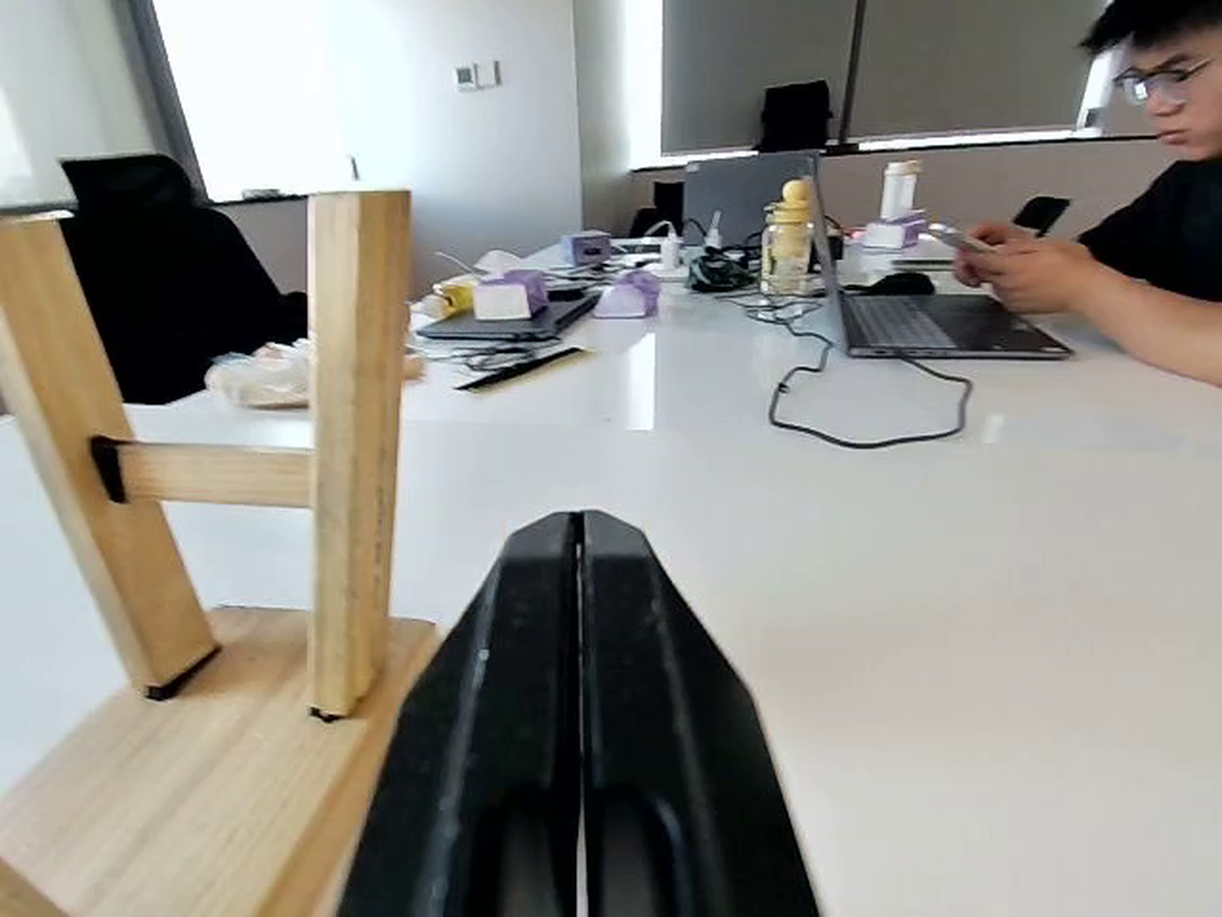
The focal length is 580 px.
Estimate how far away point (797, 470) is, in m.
0.48
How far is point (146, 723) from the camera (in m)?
0.26
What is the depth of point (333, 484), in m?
0.22
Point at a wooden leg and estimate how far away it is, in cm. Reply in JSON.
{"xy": [358, 230], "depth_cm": 19.1}
